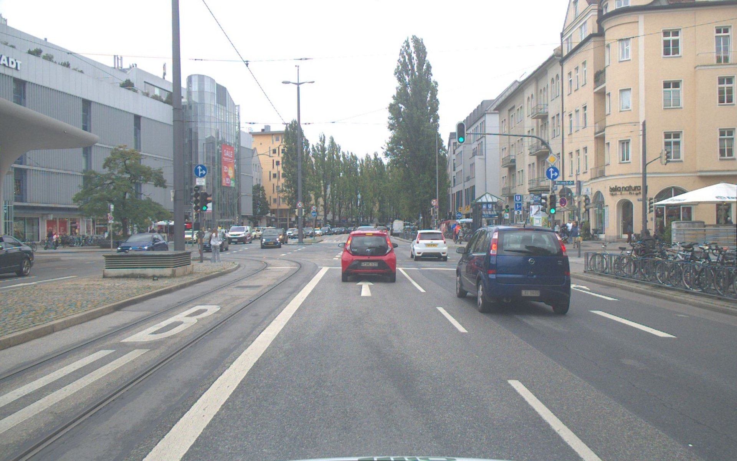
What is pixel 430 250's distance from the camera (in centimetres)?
2972

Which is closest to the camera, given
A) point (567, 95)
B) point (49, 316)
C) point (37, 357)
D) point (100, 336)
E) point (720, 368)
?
point (720, 368)

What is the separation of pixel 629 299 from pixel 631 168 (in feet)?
123

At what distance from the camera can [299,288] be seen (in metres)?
15.6

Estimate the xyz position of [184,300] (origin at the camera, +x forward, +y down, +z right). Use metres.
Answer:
(13.47, 1.52, -4.14)

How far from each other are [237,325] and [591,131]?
51361 mm

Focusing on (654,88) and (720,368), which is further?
(654,88)

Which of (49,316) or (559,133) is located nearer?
(49,316)

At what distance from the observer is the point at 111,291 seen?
14.0 meters

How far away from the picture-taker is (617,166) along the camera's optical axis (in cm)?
4923

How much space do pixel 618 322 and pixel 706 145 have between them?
42872mm

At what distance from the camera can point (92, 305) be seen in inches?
454

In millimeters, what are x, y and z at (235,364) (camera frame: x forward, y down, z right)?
(6836, 1445, -1532)

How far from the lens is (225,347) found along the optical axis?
26.0 ft

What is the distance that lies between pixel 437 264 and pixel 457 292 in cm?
1194

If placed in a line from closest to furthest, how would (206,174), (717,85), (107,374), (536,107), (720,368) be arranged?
(107,374) → (720,368) → (206,174) → (717,85) → (536,107)

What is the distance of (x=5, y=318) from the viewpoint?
9721 mm

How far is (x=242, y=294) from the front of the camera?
14539 millimetres

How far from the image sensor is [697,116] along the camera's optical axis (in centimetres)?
4747

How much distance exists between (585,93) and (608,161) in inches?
350

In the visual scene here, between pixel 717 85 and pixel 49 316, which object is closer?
pixel 49 316

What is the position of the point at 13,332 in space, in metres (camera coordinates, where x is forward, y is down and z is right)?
(8.42, 1.37, -4.91)

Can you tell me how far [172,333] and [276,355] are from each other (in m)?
2.29
